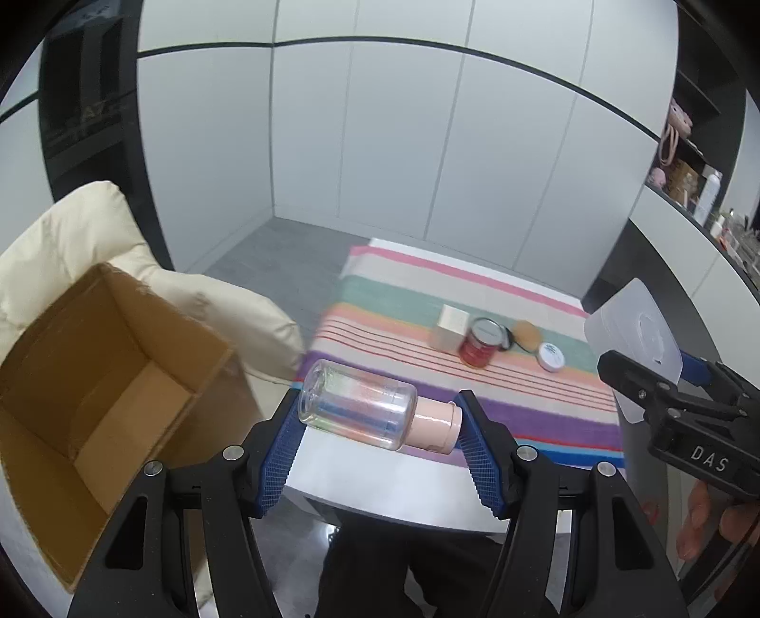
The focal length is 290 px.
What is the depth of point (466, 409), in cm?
10.1
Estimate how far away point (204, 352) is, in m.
0.244
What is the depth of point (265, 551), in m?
0.528
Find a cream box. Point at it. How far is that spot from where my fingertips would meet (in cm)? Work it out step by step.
Where the fingertips would meet: at (377, 397), depth ~ 13.1 cm
Cream box: at (450, 327), depth ~ 42.0 cm
Forward = object depth - fingertip depth = 42.0 - 13.1 = 28.9 cm
Right of the fingertips ~ 10.7 cm
Down from the fingertips ~ -2.5 cm
Distance = sqrt(forward**2 + right**2 + down**2) = sqrt(28.9**2 + 10.7**2 + (-2.5)**2) = 30.9 cm
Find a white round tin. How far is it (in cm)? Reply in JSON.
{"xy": [551, 357], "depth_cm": 44.9}
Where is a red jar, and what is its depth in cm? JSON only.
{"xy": [480, 342], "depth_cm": 40.0}
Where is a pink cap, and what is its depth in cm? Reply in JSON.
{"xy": [432, 425], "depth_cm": 9.8}
